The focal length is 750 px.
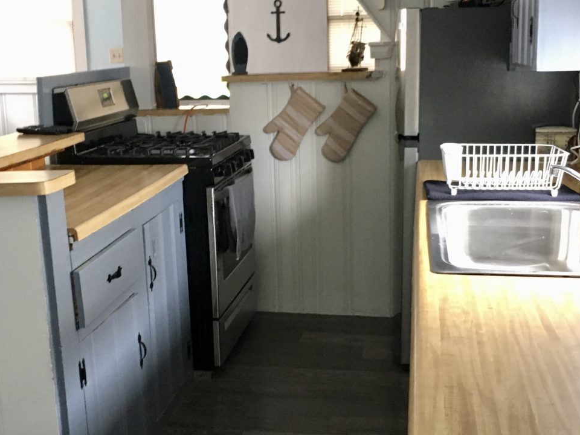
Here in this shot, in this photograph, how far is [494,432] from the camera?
3.25 feet

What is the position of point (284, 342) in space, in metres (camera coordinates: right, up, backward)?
(-0.03, -0.62, -3.74)

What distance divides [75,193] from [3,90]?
3769mm

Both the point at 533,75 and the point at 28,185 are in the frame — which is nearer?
the point at 28,185

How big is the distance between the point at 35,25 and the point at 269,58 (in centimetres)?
189

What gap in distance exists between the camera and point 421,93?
321 centimetres

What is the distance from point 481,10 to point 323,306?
1.79 meters

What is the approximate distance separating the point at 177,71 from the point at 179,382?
10.5 feet

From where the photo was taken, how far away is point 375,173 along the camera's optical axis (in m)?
3.94

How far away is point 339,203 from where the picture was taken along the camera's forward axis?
4.02 meters

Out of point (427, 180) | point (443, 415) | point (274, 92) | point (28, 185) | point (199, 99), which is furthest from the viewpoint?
point (199, 99)

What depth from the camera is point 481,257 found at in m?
2.09

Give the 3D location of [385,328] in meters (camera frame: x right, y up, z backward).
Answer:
(0.50, -0.58, -3.93)

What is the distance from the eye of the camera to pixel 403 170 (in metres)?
3.42

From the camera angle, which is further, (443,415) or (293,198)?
(293,198)

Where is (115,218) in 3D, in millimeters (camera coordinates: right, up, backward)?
(-544, -3, -2338)

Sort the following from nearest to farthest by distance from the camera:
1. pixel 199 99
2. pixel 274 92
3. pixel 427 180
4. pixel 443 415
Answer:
pixel 443 415 → pixel 427 180 → pixel 274 92 → pixel 199 99

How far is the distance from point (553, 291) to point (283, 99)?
2520mm

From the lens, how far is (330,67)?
18.7 ft

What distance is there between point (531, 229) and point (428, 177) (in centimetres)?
64

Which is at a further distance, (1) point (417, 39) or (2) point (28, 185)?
(1) point (417, 39)

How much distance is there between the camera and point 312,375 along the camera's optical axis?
336 cm

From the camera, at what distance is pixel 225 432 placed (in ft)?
9.42
